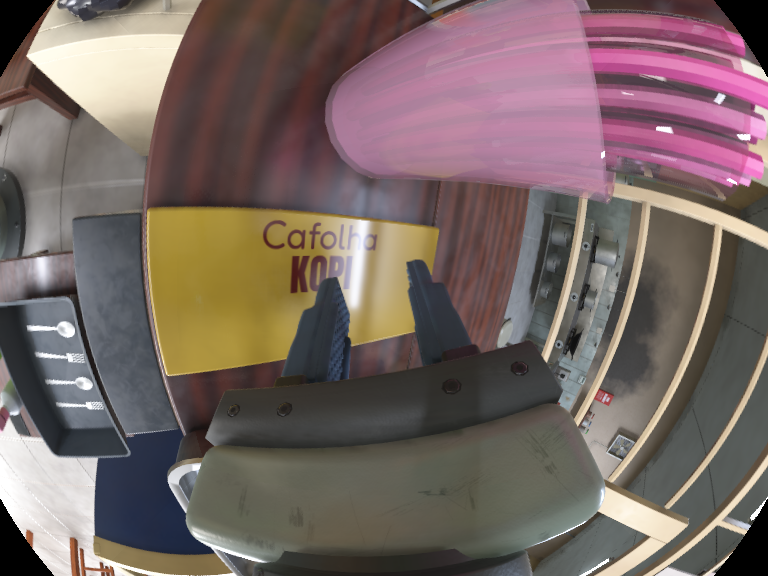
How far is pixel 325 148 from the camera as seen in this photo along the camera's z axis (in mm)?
151

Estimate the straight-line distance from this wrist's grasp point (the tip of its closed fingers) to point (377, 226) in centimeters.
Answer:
5.5

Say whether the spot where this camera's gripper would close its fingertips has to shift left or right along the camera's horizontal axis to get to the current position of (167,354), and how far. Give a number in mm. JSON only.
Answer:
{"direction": "left", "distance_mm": 123}

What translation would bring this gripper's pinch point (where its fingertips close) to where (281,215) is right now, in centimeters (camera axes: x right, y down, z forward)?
(-5.5, -4.3, -1.3)

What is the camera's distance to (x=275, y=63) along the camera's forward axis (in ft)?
0.359

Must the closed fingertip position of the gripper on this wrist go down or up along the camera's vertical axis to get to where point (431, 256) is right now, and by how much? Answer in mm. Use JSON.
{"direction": "up", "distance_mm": 29}

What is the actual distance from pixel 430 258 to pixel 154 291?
210 mm

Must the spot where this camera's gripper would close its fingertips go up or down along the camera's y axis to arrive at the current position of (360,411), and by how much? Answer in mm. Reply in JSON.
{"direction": "down", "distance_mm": 28}

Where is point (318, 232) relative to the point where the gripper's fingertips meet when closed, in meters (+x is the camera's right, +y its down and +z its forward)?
(-0.037, -0.036, 0.005)

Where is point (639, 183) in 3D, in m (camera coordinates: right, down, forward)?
(3.341, -1.367, 2.089)

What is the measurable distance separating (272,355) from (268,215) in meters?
0.090

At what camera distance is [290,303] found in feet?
0.527

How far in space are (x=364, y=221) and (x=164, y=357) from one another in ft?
0.520

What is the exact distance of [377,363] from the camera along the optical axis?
0.240m

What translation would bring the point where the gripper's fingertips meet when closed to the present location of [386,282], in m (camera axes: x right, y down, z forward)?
(0.006, -0.005, 0.053)

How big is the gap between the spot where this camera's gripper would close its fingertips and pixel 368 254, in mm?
43

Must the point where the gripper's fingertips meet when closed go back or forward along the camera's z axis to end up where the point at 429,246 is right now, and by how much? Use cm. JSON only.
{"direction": "forward", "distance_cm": 7.3}

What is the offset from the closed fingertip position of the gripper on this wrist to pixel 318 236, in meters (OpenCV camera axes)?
(-0.037, -0.033, 0.006)

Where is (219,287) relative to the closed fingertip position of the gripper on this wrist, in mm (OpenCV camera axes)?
(-88, -1, -25)

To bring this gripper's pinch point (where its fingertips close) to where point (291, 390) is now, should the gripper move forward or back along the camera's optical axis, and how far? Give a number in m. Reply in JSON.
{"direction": "back", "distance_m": 0.087}
